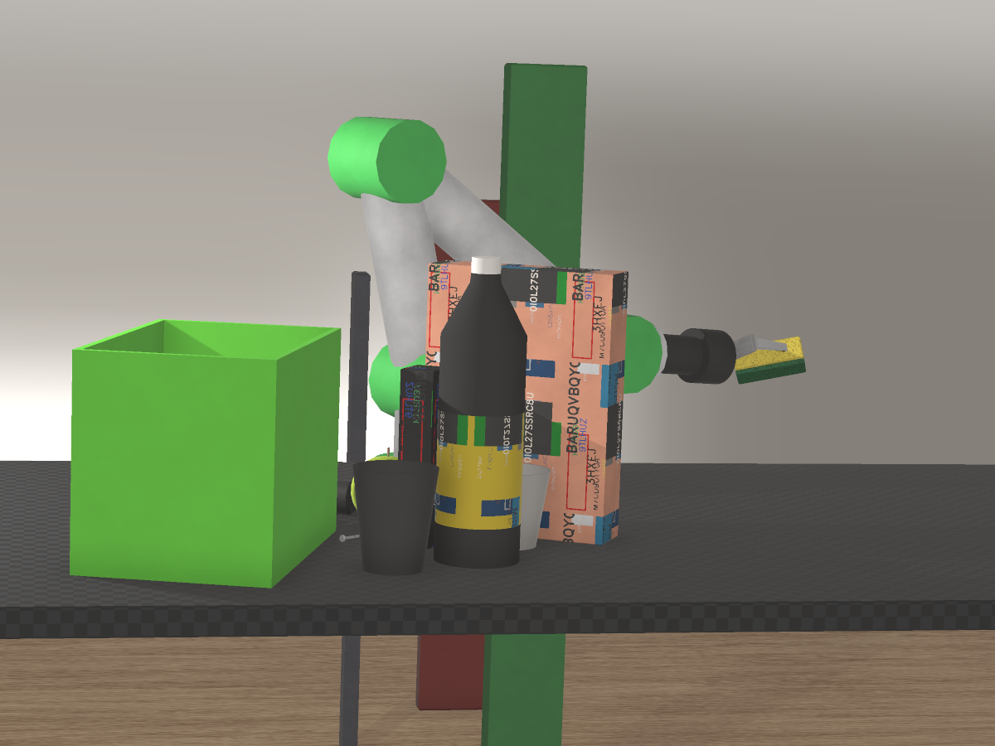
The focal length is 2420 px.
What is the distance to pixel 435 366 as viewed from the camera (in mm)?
2541

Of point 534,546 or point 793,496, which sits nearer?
point 534,546

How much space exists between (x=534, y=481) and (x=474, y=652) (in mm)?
2842

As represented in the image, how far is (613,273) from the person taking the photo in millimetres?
2553

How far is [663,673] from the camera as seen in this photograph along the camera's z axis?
18.762 feet

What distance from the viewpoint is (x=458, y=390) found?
2420 millimetres

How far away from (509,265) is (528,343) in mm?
93

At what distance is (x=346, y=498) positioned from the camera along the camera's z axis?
2.684m

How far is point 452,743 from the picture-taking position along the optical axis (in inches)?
199.32

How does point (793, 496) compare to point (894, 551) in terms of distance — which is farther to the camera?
point (793, 496)

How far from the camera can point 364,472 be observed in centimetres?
237.5

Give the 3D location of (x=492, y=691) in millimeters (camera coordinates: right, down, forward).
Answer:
(-8, 592, 4490)

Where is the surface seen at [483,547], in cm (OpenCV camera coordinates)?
(-1.4, 17.6, 243.4)

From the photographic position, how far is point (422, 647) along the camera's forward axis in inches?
208.41

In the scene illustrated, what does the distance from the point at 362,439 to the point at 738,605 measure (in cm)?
257.6

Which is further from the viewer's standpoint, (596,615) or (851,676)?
(851,676)

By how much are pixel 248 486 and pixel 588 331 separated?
44.5cm
